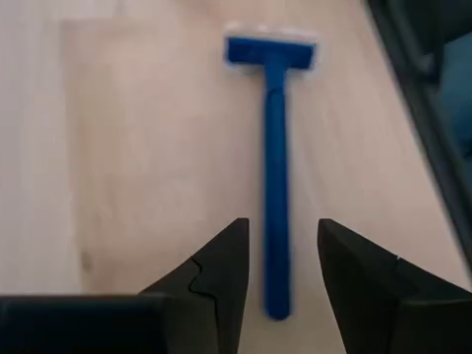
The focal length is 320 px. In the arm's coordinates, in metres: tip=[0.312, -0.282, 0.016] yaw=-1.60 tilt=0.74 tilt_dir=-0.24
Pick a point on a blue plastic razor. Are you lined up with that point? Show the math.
Blue plastic razor: pixel (273, 167)
Going straight down, the gripper lands at: (277, 241)
Error right in the picture: about -0.002 m
Error up in the picture: about 0.029 m
Picture right, in the arm's axes = (cos(yaw), sin(yaw)) = (cos(-1.60), sin(-1.60)) = (-0.029, -1.000)
Picture up, in the arm's axes = (-sin(yaw), cos(yaw)) = (1.000, -0.029)
Move = error right * picture right + error up * picture up = -0.002 * (-0.029, -1.000) + 0.029 * (1.000, -0.029) = (0.029, 0.001) m
New position = tip + move = (0.312, -0.282) + (0.029, 0.001) = (0.341, -0.281) m
Length of the move = sqrt(0.029^2 + 0.001^2) = 0.029 m
Lined up (within 0.02 m)? 0.029 >= 0.02, so no
